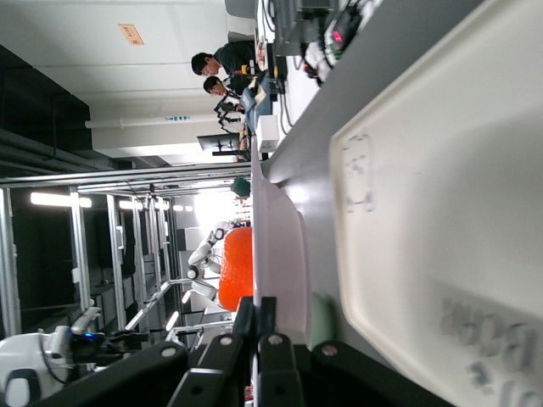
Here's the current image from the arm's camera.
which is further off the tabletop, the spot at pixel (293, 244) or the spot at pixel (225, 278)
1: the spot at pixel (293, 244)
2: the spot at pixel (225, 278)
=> 2
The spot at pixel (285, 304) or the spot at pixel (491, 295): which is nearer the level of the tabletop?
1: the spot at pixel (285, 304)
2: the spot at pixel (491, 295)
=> 2
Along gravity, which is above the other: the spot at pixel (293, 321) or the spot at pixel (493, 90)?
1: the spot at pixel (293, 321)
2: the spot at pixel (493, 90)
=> 1
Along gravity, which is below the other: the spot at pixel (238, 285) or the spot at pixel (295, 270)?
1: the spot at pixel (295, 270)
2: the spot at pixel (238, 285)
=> 1
